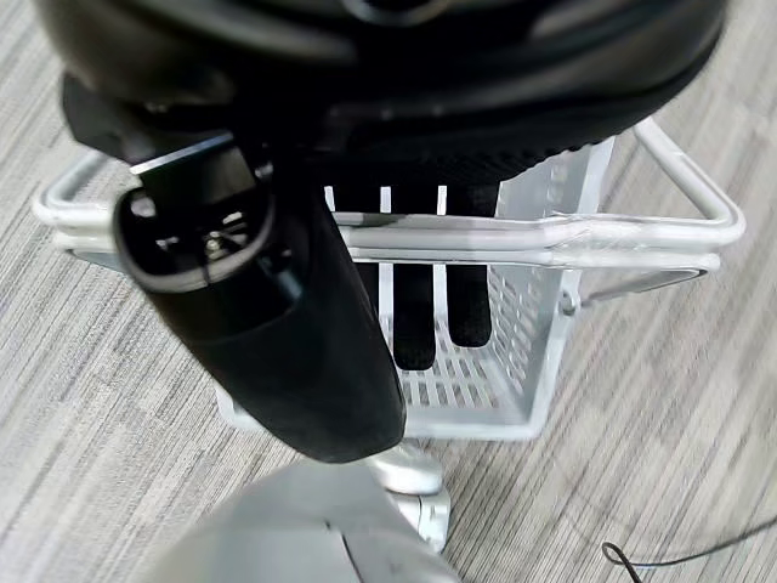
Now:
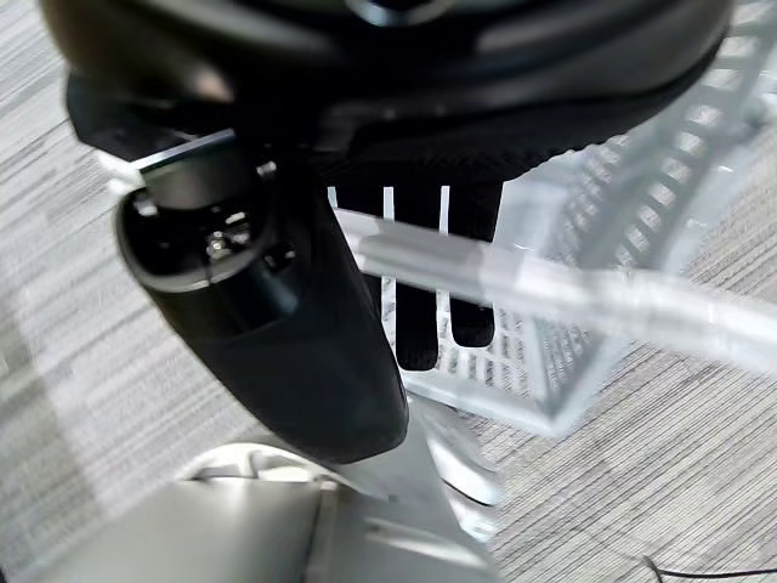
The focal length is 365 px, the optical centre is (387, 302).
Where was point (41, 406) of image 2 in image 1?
out of view
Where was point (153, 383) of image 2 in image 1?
[60, 550]
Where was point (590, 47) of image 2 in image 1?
on the gripper
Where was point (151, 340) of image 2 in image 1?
[40, 510]
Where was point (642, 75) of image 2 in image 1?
on the gripper
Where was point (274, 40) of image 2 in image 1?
on the gripper
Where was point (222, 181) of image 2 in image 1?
on the gripper
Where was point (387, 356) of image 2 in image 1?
on the gripper
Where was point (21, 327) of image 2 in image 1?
out of view
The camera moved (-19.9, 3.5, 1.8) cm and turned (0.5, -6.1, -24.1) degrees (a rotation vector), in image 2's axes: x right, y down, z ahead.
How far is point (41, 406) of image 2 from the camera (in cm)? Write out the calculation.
Same point in image 1: out of view, so can't triangulate
Estimated depth: about 67.2 cm
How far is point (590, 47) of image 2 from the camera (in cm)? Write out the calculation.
Same point in image 1: it moves with the camera, so can't triangulate
Estimated depth: about 4.8 cm
